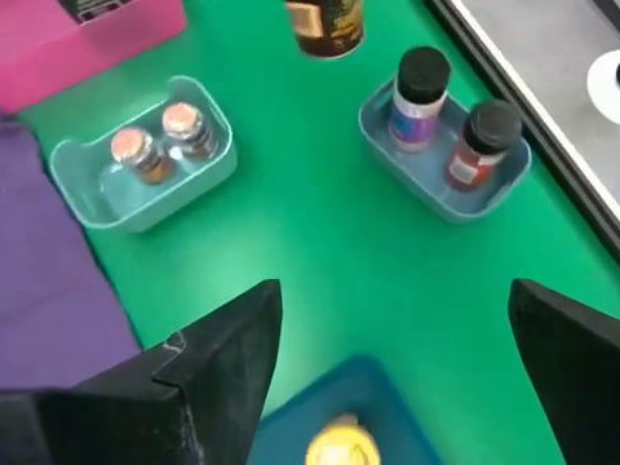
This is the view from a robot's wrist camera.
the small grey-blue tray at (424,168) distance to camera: 18 inches
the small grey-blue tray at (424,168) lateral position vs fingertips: right 2 inches
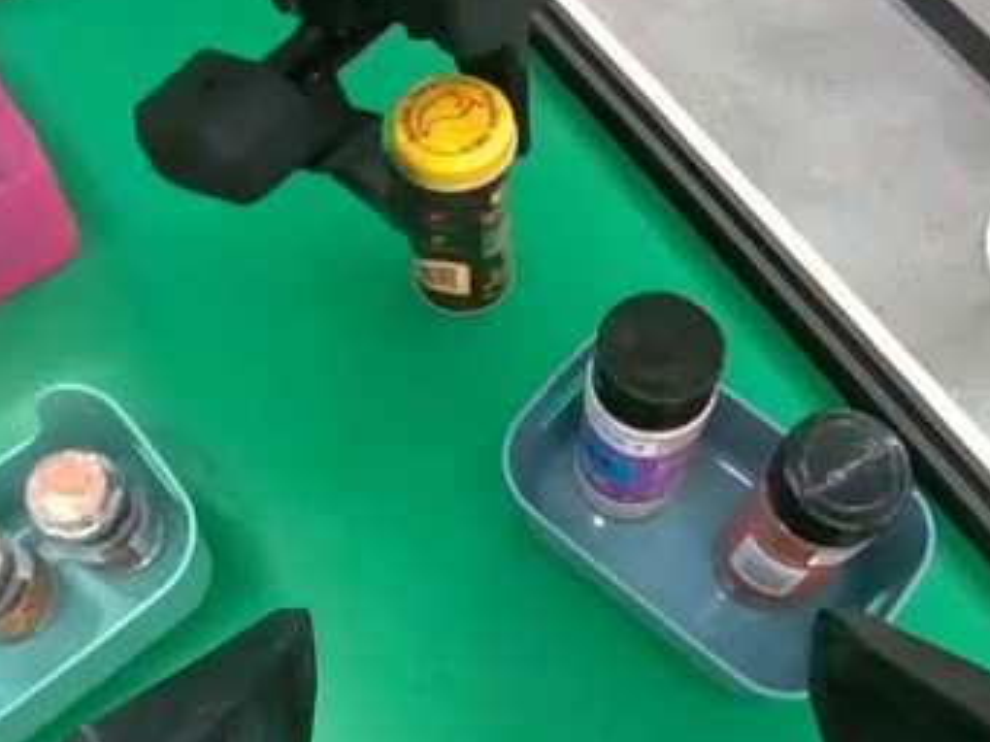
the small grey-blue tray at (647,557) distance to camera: 16 inches
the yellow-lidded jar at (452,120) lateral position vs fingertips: left 1 inch
